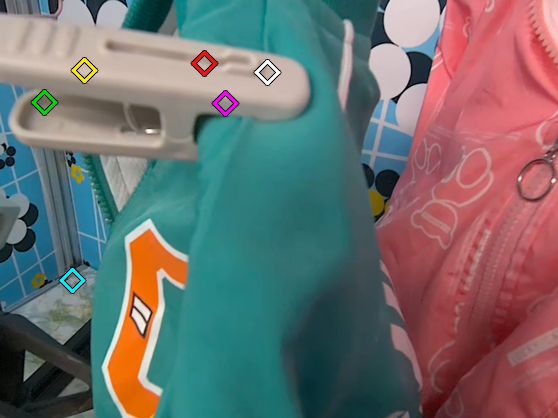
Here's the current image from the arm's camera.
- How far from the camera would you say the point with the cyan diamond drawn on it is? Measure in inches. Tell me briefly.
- Its depth is about 32.1 inches.
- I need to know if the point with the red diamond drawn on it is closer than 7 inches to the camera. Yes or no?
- yes
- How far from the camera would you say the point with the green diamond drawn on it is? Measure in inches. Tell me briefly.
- Around 3.1 inches.
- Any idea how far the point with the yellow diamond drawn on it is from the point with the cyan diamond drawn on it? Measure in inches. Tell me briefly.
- The distance is about 33.6 inches.
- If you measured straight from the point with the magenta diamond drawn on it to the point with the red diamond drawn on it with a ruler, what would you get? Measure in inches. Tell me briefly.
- About 0.4 inches, straight-line.
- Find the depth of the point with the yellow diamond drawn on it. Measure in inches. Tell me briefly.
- It's 2.8 inches away.
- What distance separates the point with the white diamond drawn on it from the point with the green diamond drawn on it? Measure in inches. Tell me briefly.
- Just about 1.7 inches.
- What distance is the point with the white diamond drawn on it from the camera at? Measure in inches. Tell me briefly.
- The point with the white diamond drawn on it sits about 3.3 inches away.
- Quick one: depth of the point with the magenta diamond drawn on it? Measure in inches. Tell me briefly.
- Roughly 3.1 inches.
